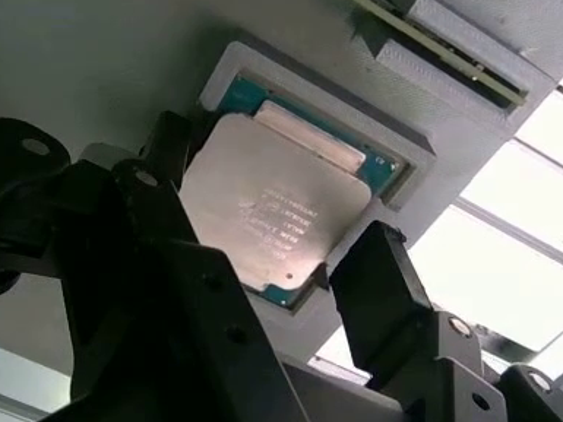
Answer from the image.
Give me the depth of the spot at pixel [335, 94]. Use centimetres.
about 13.8 centimetres
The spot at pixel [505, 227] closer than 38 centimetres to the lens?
yes
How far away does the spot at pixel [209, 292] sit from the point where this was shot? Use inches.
about 3.2 inches
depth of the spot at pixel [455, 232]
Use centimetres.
about 17.6 centimetres
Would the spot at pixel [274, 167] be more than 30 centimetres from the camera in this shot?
no
